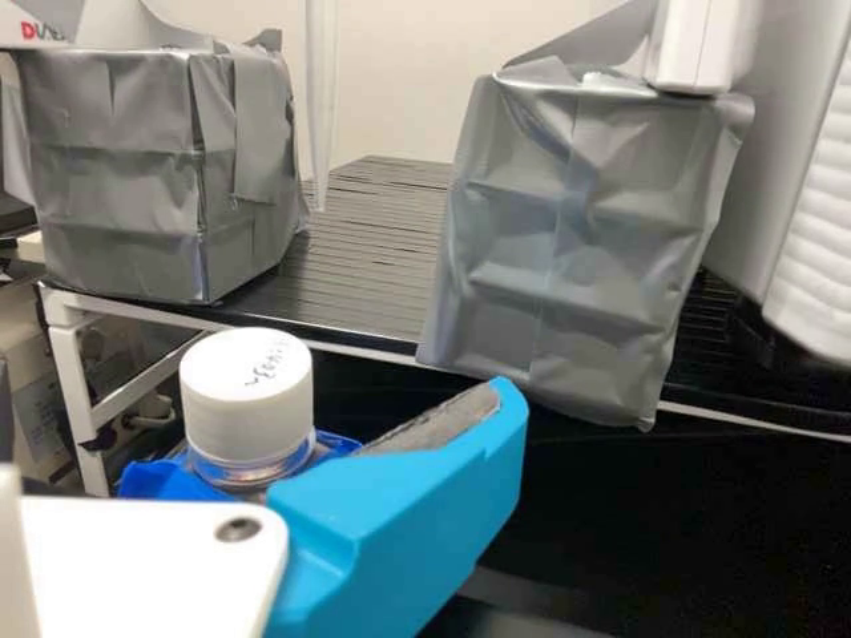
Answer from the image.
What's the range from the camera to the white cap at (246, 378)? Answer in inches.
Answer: 6.7
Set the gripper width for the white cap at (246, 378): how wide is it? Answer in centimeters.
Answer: 3.7
